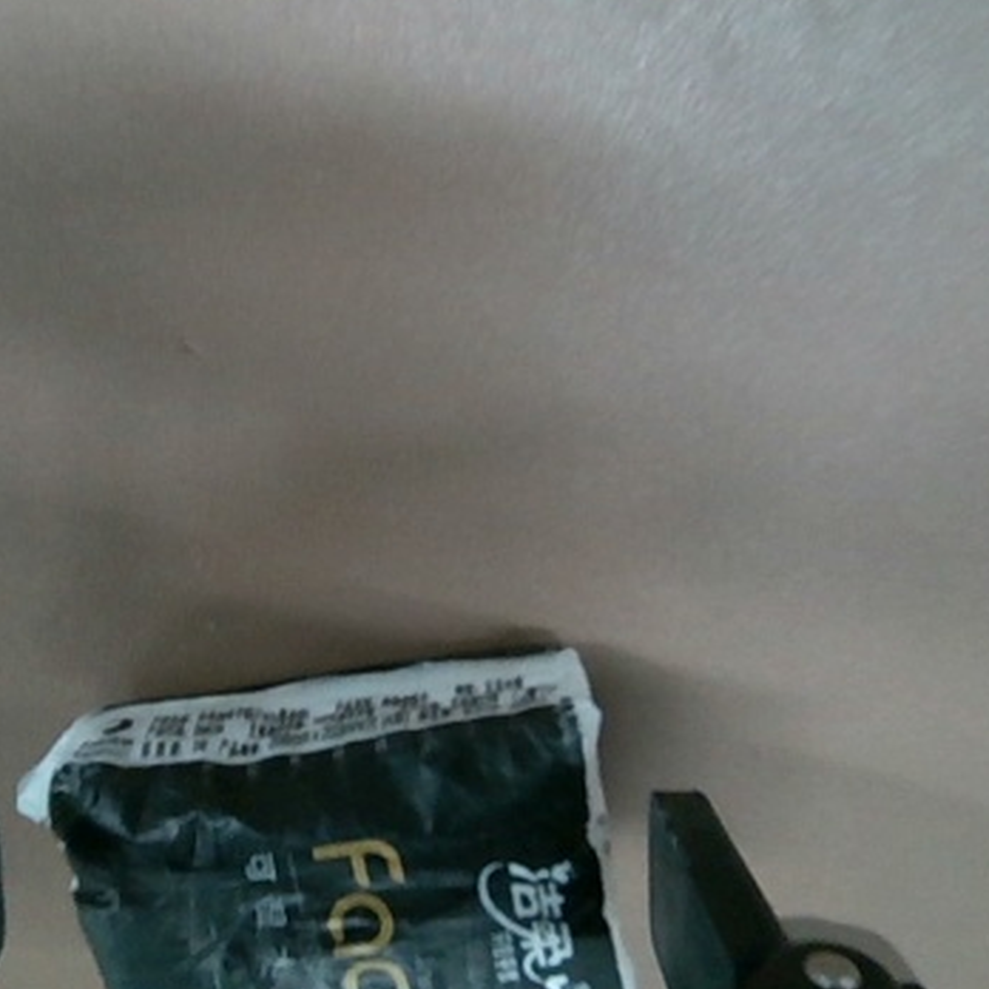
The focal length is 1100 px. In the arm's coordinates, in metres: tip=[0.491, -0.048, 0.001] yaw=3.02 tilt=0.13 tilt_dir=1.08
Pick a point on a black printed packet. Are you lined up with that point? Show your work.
Black printed packet: at (339, 896)
Where the gripper would land: (326, 816)
Error right in the image ≈ 0.005 m
Error up in the image ≈ 0.004 m
Image right, in the arm's axes = (cos(yaw), sin(yaw)) = (cos(3.02), sin(3.02)) = (-0.993, 0.121)
Image up, in the arm's axes = (-sin(yaw), cos(yaw)) = (-0.121, -0.993)
Move = error right × image right + error up × image up = 0.005 × (-0.993, 0.121) + 0.004 × (-0.121, -0.993) = (-0.005, -0.003) m
Target = tip + move = (0.491, -0.048) + (-0.005, -0.003) = (0.486, -0.051) m
Distance to move = √((-0.005)² + (-0.003)²) = 0.006 m
Lined up (within 0.02 m)? 0.006 < 0.02, so yes
